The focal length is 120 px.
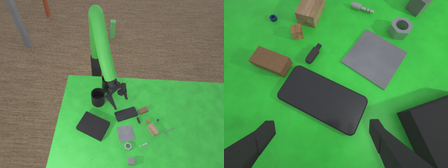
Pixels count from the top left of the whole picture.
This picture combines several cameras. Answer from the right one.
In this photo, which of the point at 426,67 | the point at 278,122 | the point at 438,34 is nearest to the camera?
the point at 278,122

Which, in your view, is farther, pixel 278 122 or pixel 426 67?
pixel 426 67

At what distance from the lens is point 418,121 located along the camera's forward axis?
17.1 cm

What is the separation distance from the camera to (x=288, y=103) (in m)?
0.204

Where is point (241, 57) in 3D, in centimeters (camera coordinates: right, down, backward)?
(-17.9, -5.1, -23.6)

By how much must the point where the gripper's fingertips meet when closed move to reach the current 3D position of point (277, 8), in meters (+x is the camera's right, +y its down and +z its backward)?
(-0.116, -0.209, -0.152)

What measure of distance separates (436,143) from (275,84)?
0.257 meters

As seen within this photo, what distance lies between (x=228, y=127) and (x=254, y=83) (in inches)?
3.03

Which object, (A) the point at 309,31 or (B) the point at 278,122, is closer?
(B) the point at 278,122

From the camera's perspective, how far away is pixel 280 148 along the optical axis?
0.190 meters

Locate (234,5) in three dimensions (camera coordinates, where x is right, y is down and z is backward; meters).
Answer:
(-0.224, -0.172, -0.274)

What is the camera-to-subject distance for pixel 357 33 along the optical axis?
0.855 ft

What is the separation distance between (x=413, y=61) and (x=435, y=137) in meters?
0.141

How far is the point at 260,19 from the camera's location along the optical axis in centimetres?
26.5

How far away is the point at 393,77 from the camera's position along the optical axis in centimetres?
23.2

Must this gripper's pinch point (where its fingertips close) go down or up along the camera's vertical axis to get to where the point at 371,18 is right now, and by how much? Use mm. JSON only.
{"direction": "up", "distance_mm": 186}

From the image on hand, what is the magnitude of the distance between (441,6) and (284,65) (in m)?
0.374

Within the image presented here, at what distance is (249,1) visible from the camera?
11.00 inches

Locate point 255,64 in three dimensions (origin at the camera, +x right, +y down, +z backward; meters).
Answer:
(-0.144, -0.034, -0.221)

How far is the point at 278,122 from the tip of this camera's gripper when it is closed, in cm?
11.4

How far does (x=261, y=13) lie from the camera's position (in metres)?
0.270

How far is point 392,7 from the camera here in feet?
0.936

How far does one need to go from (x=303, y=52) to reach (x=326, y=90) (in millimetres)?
93

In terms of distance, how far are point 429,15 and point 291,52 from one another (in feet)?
1.032

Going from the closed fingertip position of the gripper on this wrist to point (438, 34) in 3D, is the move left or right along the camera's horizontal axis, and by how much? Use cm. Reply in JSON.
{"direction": "right", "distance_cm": 23.2}

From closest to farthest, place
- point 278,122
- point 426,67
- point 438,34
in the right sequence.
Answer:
1. point 278,122
2. point 426,67
3. point 438,34
